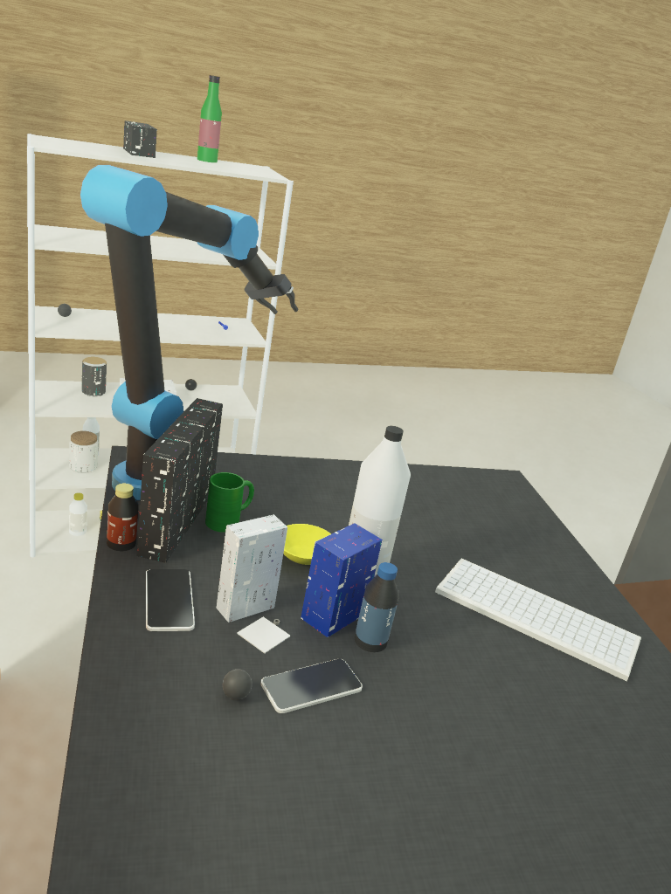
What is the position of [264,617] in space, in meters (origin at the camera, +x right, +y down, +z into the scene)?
(-0.119, 0.286, 1.276)

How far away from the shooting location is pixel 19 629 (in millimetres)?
2157

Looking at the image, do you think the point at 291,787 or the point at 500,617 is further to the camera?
the point at 500,617

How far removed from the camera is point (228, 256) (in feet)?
5.454

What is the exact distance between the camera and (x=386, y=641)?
4.106ft

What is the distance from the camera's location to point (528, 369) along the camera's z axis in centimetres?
512.7

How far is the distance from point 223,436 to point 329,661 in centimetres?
235.6

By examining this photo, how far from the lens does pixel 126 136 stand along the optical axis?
7.053ft

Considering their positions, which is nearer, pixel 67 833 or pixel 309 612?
pixel 67 833

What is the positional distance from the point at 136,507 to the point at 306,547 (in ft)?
1.094

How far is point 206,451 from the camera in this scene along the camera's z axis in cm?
148.2

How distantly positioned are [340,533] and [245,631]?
0.221 meters

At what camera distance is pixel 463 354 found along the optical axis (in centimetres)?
489.6

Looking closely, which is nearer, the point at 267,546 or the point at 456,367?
the point at 267,546

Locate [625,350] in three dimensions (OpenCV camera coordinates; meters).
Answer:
(2.010, -0.670, 5.283)

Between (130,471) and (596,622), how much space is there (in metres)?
0.947

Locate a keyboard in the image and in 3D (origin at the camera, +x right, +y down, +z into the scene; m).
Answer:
[542,618], at (0.376, 0.312, 1.384)

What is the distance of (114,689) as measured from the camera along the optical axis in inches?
42.66

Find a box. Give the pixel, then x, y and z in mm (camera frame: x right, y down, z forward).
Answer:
[340,578], at (8, 209, 1209)
